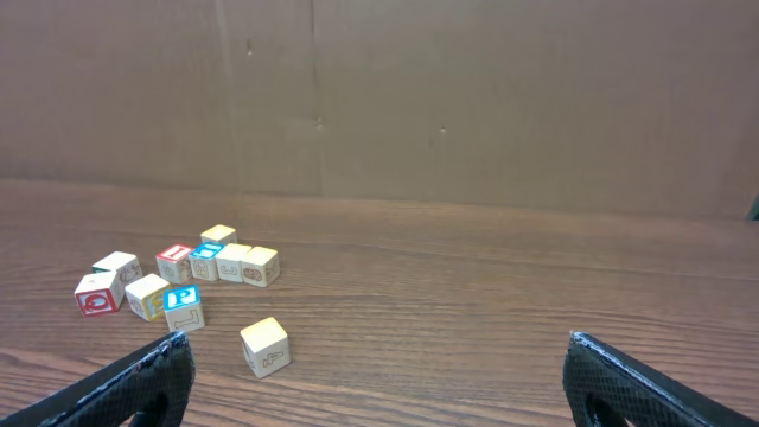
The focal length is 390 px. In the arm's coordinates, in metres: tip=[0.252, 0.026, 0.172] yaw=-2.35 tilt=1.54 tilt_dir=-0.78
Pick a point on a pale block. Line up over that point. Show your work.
Pale block: at (146, 291)
Where the gripper would land: below the picture
Gap right in the picture: about -0.219 m
Gap up in the picture: about 0.220 m
Picture right, in the arm's axes = (cos(yaw), sin(yaw)) = (cos(-2.35), sin(-2.35)) = (-0.703, -0.711)
Picture up, in the arm's axes = (-sin(yaw), cos(yaw)) = (0.711, -0.703)
Move = gap right * picture right + gap up * picture up = -0.219 * (-0.703, -0.711) + 0.220 * (0.711, -0.703) = (0.310, 0.001) m
New position = tip + move = (0.252, 0.026) + (0.310, 0.001) = (0.562, 0.027) m
Distance to move = sqrt(0.310^2 + 0.001^2) = 0.310 m
Already lined up (within 0.02 m)? 0.310 >= 0.02, so no
